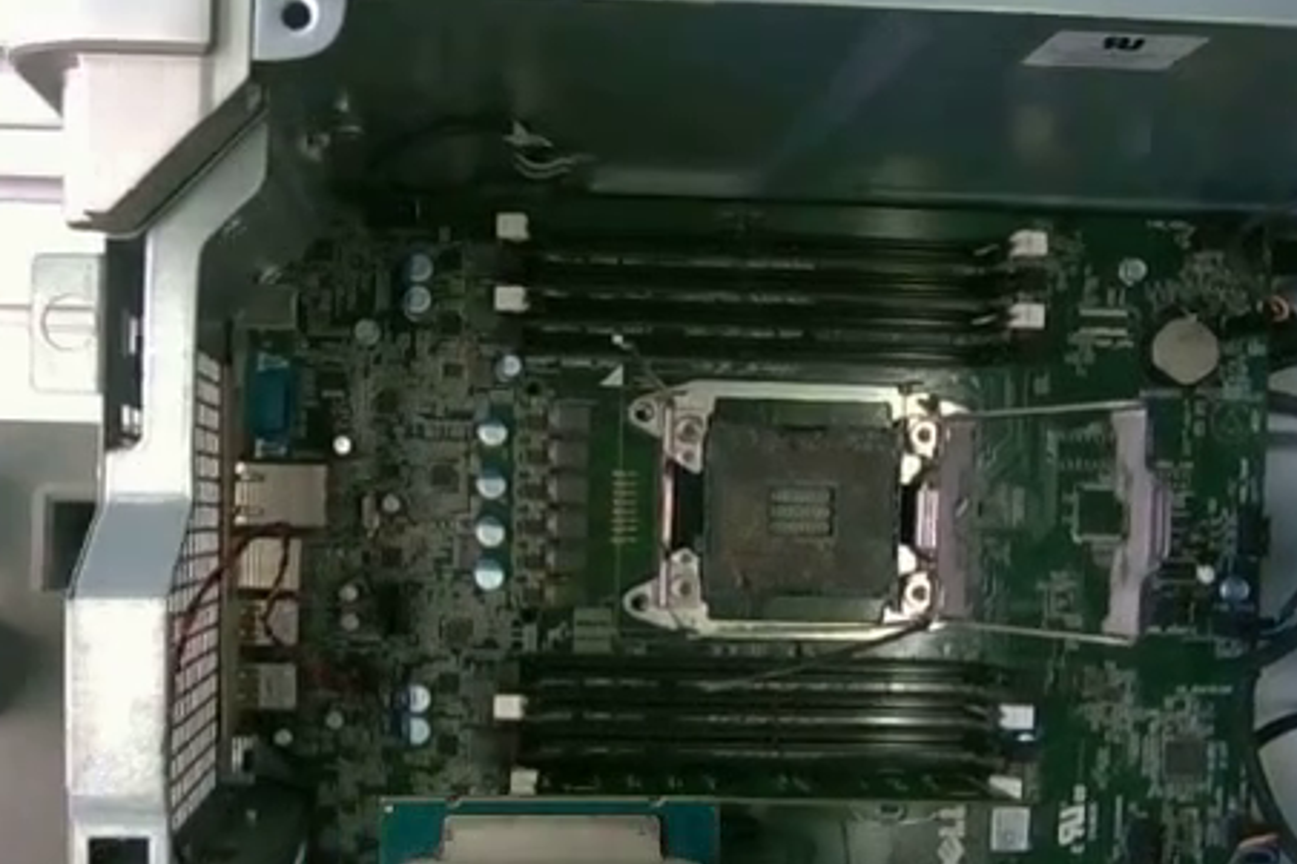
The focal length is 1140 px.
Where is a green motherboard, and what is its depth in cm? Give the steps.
Pixel: (859, 541)
Endpoints: (240, 594), (1250, 661)
Apparent span = √((1250 − 240)² + (661 − 594)²) = 1012 px
Actual span ≈ 30.6 cm
Distance from the camera = focal length × actual span ÷ apparent span = 1140 × 30.6 ÷ 1012 = 34.5 cm
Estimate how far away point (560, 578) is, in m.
0.337
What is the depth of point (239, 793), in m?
0.313
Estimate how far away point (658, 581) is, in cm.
33.7
